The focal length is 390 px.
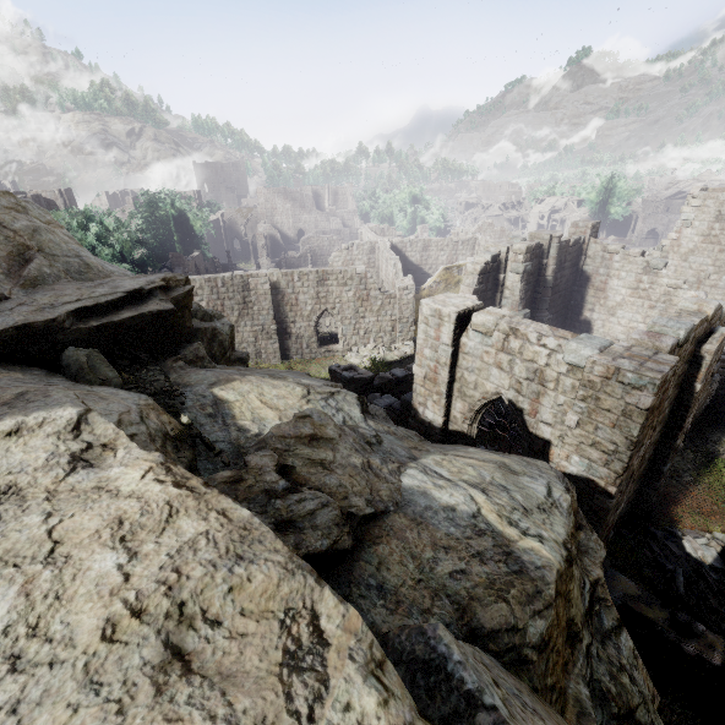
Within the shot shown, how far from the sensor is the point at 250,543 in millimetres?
2267

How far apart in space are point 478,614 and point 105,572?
339 centimetres

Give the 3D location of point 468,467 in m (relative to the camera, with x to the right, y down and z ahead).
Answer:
(1.59, 1.57, 5.84)

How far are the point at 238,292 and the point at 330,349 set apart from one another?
24.8 ft

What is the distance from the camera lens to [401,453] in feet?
20.5

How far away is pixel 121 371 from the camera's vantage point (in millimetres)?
7553

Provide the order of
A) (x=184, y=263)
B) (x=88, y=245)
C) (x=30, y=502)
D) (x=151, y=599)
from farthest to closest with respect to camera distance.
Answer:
(x=184, y=263) > (x=88, y=245) > (x=30, y=502) > (x=151, y=599)

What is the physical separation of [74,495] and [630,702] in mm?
6722

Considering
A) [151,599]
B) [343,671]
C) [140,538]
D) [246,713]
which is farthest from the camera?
[140,538]

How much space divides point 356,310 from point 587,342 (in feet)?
68.2

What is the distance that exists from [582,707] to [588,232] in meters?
26.7

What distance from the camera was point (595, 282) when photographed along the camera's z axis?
83.7 ft

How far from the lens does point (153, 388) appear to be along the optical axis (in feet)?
23.9

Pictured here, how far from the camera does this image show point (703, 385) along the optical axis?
36.5ft

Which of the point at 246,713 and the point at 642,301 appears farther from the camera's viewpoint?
the point at 642,301

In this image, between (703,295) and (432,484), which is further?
(703,295)

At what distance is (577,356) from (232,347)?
11288 mm

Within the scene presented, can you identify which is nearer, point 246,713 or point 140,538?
point 246,713

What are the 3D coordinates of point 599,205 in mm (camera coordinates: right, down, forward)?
(47678, -31642, 79208)

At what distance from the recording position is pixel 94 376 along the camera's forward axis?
274 inches

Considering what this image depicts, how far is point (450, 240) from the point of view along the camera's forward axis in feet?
121

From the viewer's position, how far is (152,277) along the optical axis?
10249 millimetres

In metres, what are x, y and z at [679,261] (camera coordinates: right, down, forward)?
(20.92, -6.67, 25.91)
